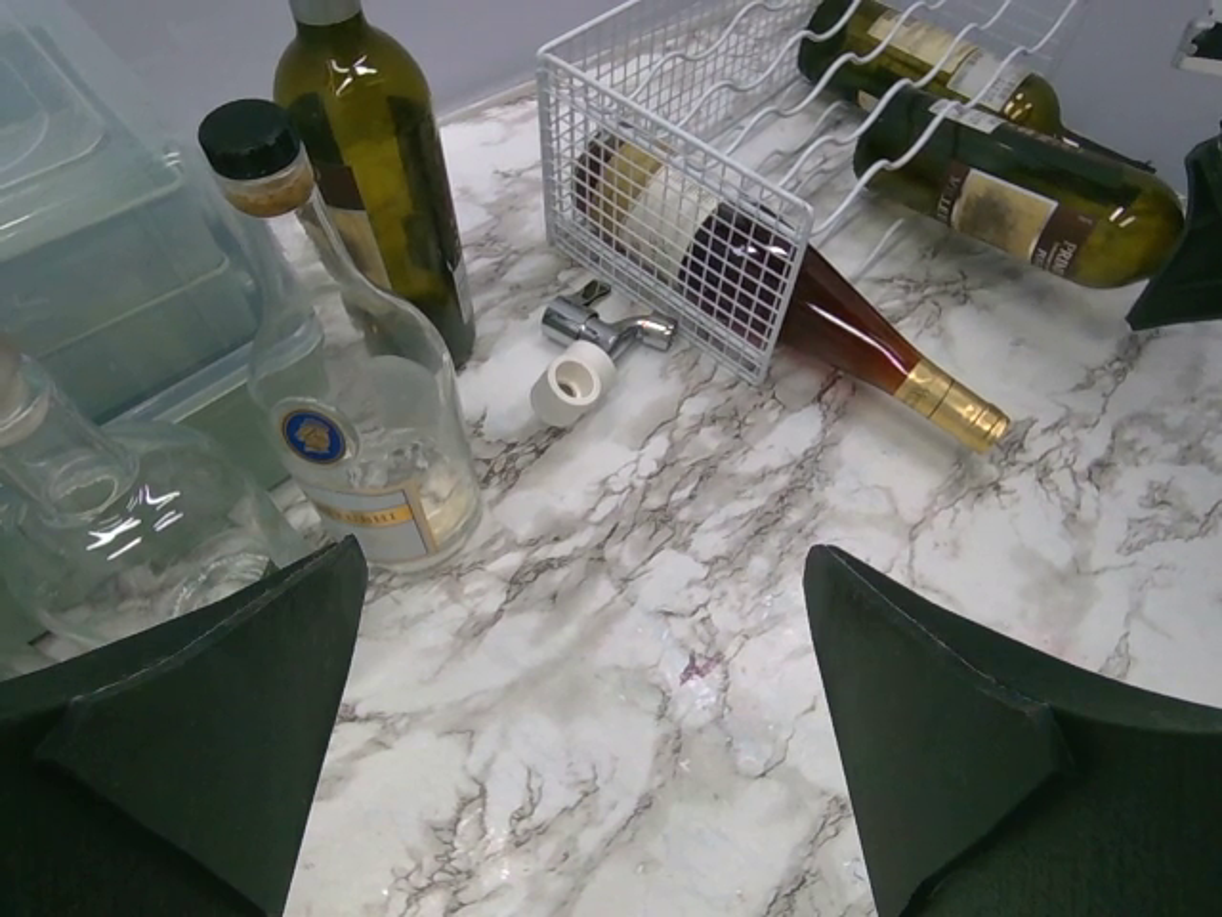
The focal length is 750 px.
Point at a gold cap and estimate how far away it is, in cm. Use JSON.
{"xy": [930, 390], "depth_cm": 44.7}
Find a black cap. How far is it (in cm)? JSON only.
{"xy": [249, 138], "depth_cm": 22.8}
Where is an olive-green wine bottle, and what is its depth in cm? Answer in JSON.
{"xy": [354, 90], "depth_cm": 33.8}
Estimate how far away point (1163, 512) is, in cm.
46.0
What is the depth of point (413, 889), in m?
0.344
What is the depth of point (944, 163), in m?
0.523
